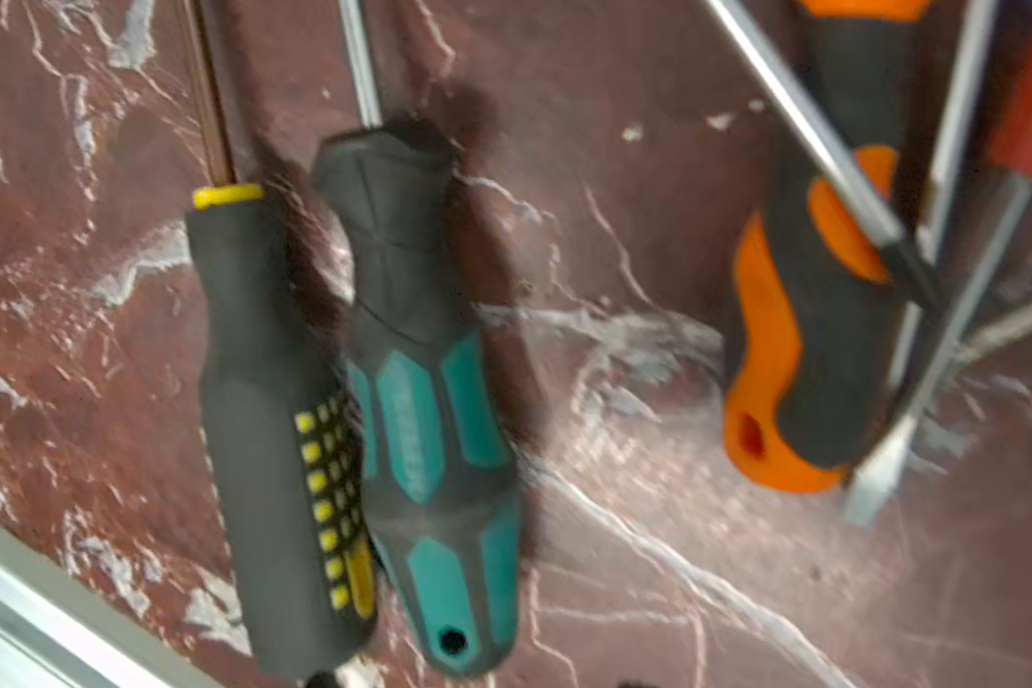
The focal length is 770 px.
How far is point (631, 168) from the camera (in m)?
0.144
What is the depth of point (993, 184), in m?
0.124
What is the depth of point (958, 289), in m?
0.126
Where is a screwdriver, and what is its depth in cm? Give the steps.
Location: (440, 474)
Opposite edges: (314, 169), (451, 151)
Apparent span = √((451 - 314)² + (169 - 151)²) = 138 px
True span ≈ 2.4 cm
Depth = focal length · true span / apparent span = 770 · 2.4 / 138 = 13.4 cm
